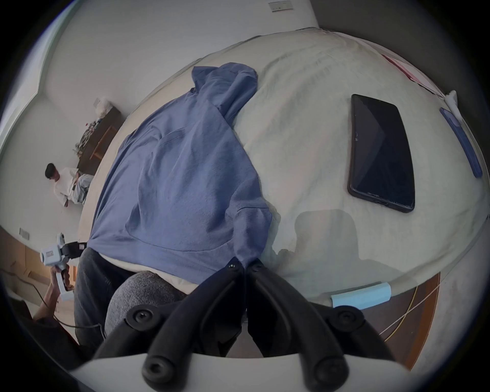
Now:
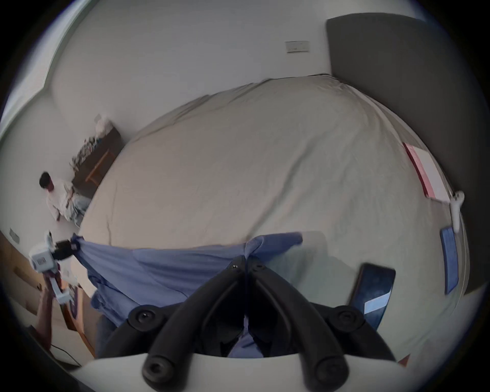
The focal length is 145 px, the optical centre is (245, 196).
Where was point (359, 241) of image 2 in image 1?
[343, 85]
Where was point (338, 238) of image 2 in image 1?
[318, 83]
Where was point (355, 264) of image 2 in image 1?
[345, 96]
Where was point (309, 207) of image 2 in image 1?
[286, 74]
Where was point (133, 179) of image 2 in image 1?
[133, 128]
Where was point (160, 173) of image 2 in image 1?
[157, 109]
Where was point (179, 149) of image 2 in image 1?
[175, 90]
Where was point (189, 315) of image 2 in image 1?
on the gripper
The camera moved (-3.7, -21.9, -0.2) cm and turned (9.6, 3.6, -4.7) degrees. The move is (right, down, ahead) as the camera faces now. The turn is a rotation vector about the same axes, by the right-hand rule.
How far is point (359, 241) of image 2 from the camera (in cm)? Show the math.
Match in image 1: (343, 85)
Lens distortion: too large to triangulate
Estimated depth ≈ 19.4 cm
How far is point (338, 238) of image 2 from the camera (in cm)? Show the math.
Match in image 1: (318, 83)
Lens distortion: too large to triangulate
Estimated depth ≈ 21.2 cm
